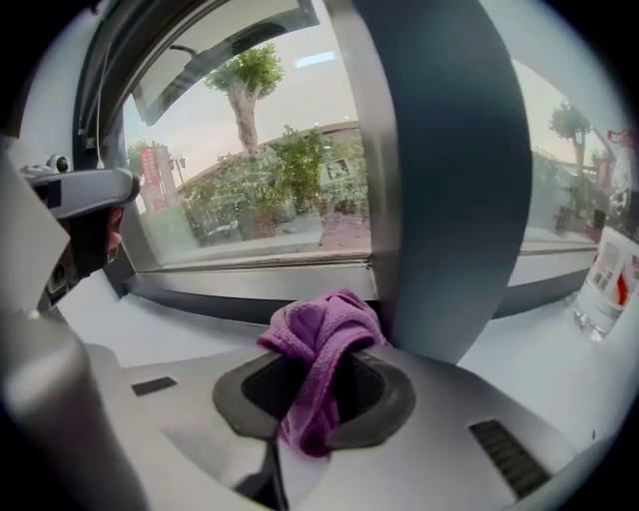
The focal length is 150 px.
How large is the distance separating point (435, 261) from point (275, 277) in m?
0.174

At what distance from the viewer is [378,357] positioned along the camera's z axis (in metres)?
0.066

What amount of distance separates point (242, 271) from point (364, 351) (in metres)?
0.210

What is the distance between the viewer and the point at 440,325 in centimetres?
6.9

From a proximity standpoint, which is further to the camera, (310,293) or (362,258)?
(362,258)

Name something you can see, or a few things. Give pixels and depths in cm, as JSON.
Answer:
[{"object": "cloth", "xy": [319, 334], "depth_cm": 9.1}, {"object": "post", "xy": [438, 180], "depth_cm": 4.1}]

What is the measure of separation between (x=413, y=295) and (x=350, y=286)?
8.8cm

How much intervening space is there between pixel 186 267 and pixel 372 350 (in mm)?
398

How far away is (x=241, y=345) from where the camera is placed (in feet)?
0.512

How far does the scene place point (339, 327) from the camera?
0.091 m

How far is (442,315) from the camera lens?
0.066 m

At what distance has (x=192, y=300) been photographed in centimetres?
19.5

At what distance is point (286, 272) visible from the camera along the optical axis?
0.647ft

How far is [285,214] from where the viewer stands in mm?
235

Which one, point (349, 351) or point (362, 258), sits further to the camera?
point (362, 258)

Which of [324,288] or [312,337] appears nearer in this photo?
[312,337]

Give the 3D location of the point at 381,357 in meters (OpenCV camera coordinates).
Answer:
(0.031, 0.050, 0.065)

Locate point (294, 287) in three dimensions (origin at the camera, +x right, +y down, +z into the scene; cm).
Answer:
(-2.9, 3.2, 16.5)
